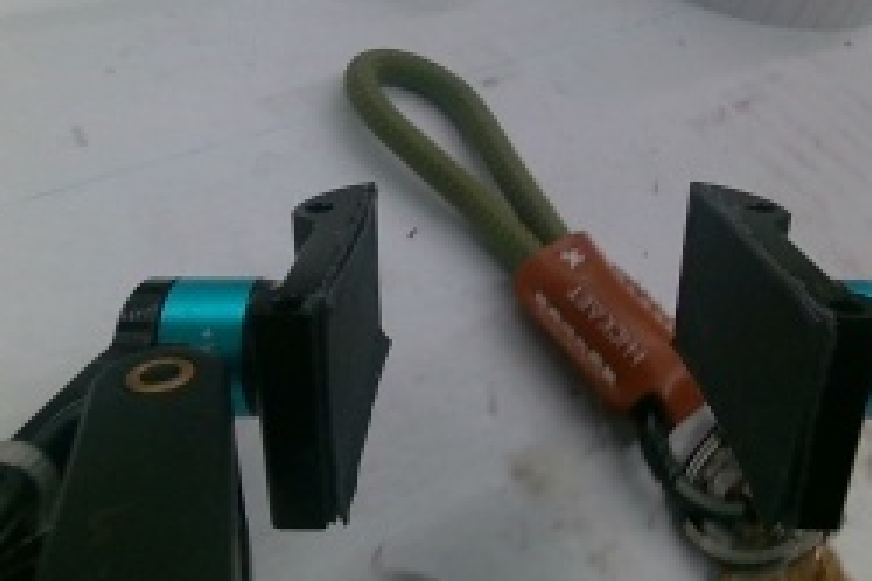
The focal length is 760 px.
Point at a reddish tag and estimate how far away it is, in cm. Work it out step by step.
Location: (586, 302)
Endpoints: (541, 248), (684, 417)
Size in the image = sqrt((684 - 541)^2 + (417 - 248)^2) = 221 px
Real size: about 4.0 cm
Depth = focal length * real size / size in the image = 760 * 4.0 / 221 = 13.8 cm
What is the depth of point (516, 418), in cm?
13.6
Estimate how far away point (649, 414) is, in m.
0.133
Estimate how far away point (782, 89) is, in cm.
22.5
